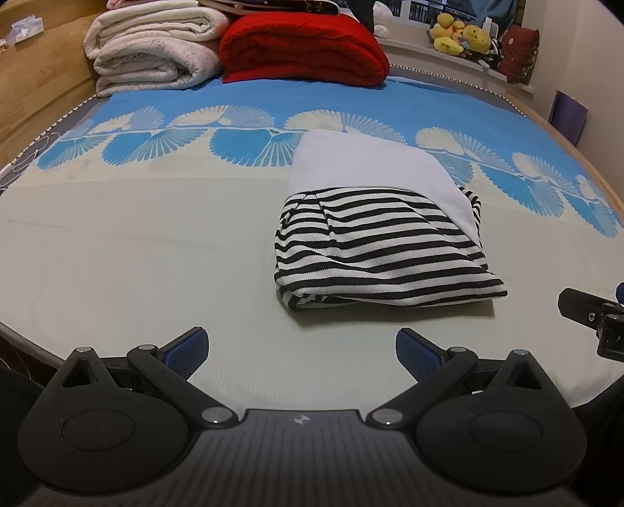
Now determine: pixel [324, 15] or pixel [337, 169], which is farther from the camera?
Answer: Pixel [324, 15]
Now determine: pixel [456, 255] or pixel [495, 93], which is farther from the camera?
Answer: Pixel [495, 93]
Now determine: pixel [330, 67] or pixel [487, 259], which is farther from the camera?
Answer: Pixel [330, 67]
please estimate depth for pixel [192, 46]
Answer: 74.5 centimeters
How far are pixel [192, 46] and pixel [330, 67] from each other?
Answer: 48.7 centimeters
